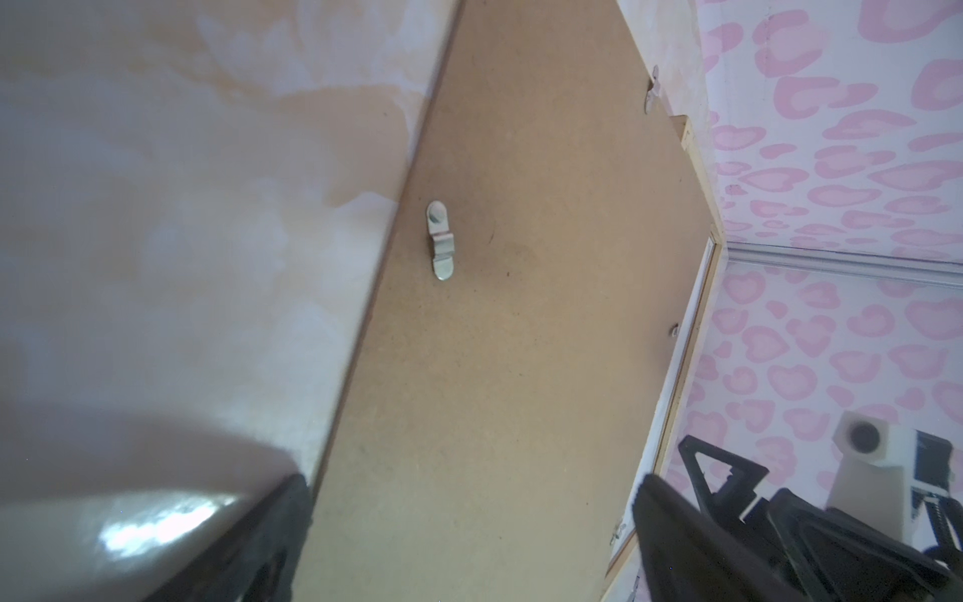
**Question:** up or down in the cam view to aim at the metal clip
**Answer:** up

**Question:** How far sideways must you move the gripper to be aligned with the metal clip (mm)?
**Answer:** left by 8

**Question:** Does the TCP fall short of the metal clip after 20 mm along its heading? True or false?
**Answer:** True.

